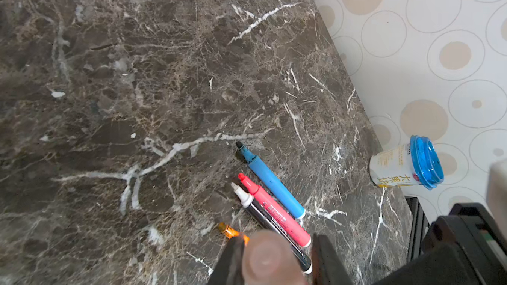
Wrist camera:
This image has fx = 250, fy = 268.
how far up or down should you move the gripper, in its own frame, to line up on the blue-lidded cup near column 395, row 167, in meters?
Go 0.225 meters down.

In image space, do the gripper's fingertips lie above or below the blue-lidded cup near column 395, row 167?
In the photo, the gripper's fingertips are below the blue-lidded cup near column 395, row 167.

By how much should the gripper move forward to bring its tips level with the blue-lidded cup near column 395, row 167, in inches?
12.4 inches from the fingertips.

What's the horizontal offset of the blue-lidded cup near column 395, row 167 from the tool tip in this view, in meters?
0.222 meters to the right, roughly.

